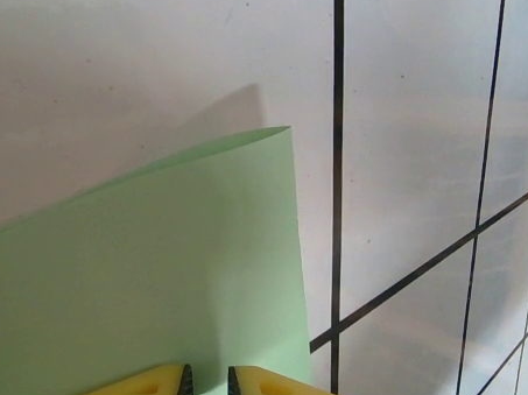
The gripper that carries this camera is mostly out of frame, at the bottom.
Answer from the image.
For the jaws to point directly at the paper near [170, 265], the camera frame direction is up.
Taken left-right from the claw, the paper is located 0.7 cm to the left.
